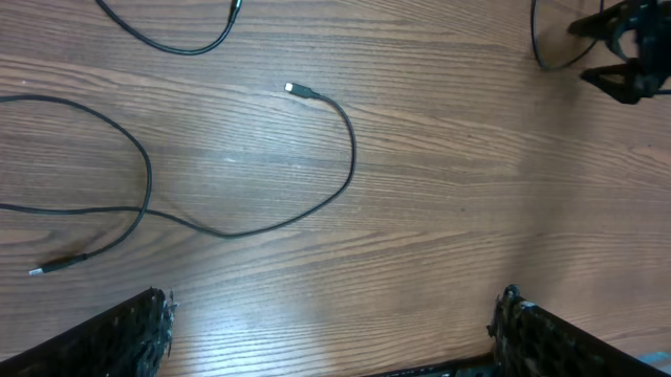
Would you say the point at (131, 111) or the point at (557, 30) is farther from the camera? Tell me briefly. The point at (557, 30) is farther.
how far the point at (256, 150) from the point at (523, 101)
Use cm. Tell me briefly. My estimate is 42cm.
i need the depth for the point at (523, 101)
Use cm. Tell me briefly. Estimated at 53cm.
What's the 3D distance the point at (557, 30) to the point at (589, 97)? Use cm. Tell me briefly. Around 13cm.
